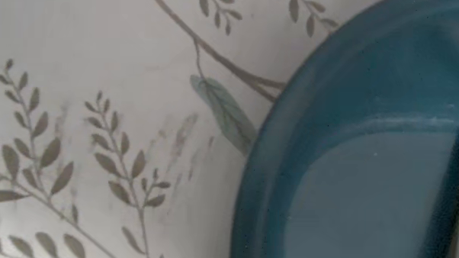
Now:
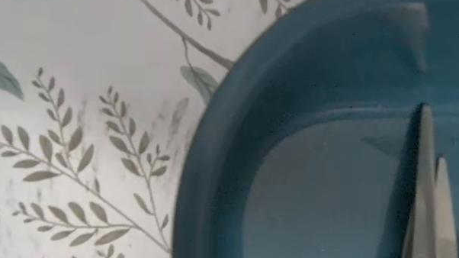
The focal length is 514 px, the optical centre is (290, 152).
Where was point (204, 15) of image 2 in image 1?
[223, 17]
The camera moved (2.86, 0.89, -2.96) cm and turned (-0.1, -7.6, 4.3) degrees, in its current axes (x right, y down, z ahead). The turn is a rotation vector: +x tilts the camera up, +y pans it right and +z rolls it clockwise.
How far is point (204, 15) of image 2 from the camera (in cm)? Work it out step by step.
Match in image 1: (223, 17)
Lens distortion: small, but non-square pixels can throw off triangulation
Depth by eye ≈ 18.6 cm
